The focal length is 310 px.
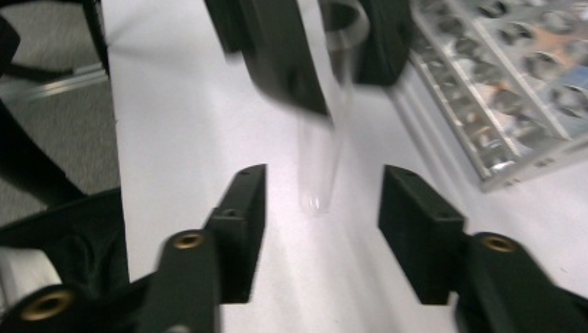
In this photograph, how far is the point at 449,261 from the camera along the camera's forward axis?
0.07 meters

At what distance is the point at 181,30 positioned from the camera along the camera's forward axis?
284mm

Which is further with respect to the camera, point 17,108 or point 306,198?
point 17,108

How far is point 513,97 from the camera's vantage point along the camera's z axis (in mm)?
174

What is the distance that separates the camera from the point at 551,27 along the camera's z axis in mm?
168

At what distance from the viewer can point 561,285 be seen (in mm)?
183

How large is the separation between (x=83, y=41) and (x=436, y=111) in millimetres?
1430

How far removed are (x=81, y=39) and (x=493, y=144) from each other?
149.7 centimetres

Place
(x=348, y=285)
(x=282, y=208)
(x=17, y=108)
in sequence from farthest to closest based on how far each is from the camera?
(x=17, y=108)
(x=282, y=208)
(x=348, y=285)

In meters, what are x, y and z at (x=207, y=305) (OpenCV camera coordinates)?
(-0.014, 0.023, 0.051)

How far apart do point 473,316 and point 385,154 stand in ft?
0.55

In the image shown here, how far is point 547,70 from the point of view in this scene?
0.520ft

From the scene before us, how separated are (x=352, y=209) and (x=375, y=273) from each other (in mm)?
42

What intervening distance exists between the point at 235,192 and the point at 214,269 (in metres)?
0.03

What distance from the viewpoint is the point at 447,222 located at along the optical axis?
7.0 centimetres

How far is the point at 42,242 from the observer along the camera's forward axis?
354mm

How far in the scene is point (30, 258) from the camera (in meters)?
0.30

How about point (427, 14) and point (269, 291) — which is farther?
point (427, 14)

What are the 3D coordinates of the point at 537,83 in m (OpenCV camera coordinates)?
(0.122, -0.042, 0.154)

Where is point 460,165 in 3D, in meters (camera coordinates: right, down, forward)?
(0.117, 0.000, 0.217)

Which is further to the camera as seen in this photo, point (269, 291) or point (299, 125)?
point (299, 125)

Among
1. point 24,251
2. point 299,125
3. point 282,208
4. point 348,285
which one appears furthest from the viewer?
point 24,251

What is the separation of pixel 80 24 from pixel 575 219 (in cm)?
161.4
